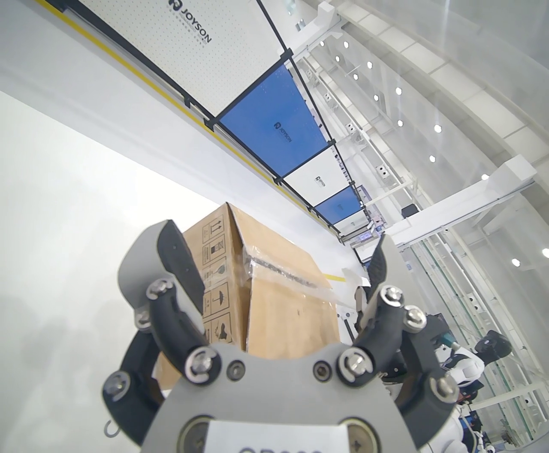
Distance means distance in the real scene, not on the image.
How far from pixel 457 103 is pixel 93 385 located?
966.0cm

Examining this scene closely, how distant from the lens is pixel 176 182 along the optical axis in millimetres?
1523

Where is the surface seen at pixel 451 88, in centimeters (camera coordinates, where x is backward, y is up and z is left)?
(-632.5, 464.5, -573.1)

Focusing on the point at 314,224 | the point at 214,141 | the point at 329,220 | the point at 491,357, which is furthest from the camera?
the point at 329,220

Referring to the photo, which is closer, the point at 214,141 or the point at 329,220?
the point at 214,141

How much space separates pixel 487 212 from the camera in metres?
7.45

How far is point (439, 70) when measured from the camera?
21.211ft

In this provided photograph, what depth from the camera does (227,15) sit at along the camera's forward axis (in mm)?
1600

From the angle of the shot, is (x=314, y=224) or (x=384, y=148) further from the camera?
(x=384, y=148)

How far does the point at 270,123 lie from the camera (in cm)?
264.3

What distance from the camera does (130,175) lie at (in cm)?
39.1

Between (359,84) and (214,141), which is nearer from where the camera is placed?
(214,141)

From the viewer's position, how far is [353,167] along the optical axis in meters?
7.96

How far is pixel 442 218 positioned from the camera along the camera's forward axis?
697.9 centimetres

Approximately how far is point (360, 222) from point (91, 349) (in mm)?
7070

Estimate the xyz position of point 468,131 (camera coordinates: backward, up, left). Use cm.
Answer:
(-675.3, 337.5, -664.6)

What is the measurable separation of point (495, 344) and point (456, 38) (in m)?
8.71

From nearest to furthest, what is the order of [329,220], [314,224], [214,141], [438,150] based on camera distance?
[214,141] → [314,224] → [329,220] → [438,150]

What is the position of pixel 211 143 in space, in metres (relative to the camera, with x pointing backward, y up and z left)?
(-2.282, 0.937, 0.764)

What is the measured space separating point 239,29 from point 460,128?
882.5 cm

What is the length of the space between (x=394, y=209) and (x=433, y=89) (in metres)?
4.46

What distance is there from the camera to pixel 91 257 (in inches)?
10.88

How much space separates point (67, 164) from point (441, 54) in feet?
33.22
